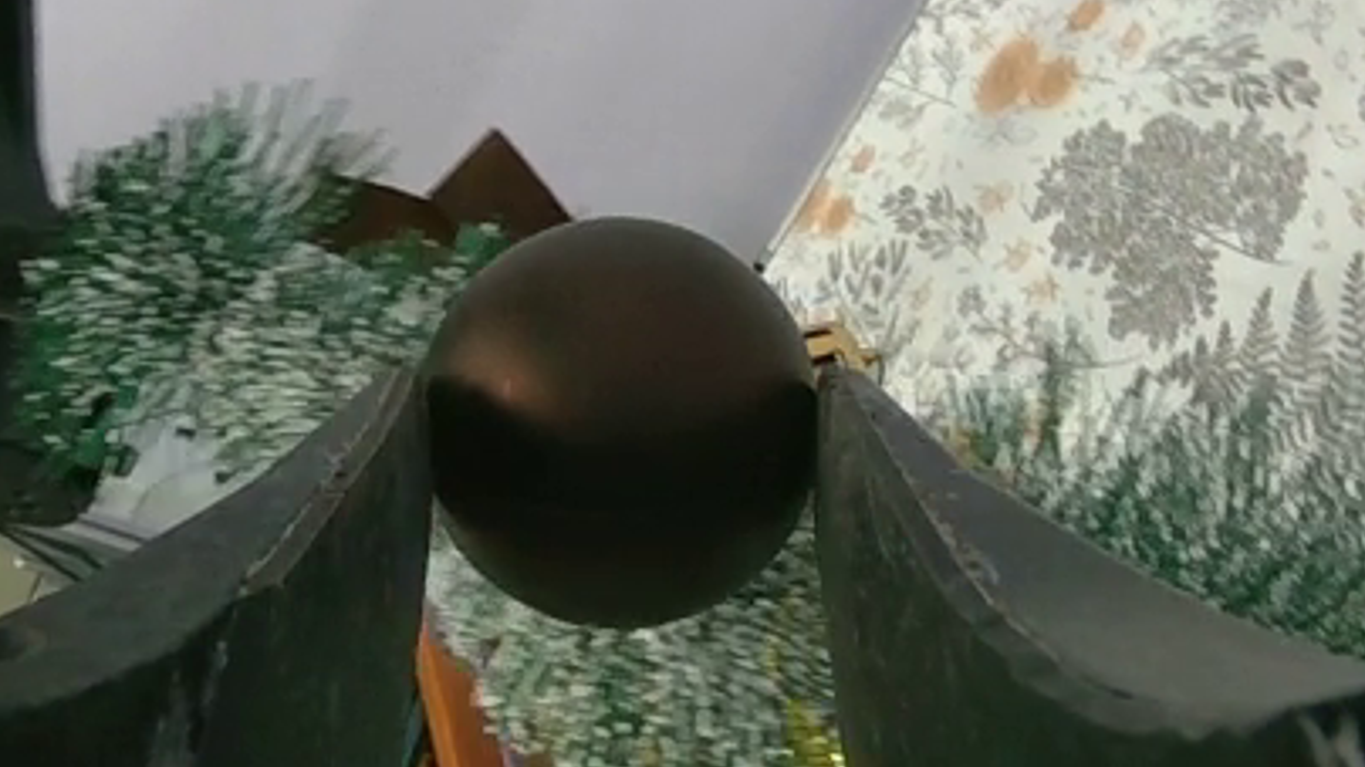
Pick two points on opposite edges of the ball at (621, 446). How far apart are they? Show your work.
True span ~ 4.5 cm
Opposite edges: (621, 217), (621, 630)
Span in the image = 630 - 217 = 413 px
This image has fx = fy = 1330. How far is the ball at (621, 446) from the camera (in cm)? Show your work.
Distance = focal length * true span / span in the image = 1330 * 4.5 / 413 = 14.5 cm
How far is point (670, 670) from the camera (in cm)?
19.2
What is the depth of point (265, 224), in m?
0.21
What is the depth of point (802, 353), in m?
0.15
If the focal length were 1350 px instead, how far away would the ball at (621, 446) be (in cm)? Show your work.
Distance = focal length * true span / span in the image = 1350 * 4.5 / 413 = 14.7 cm
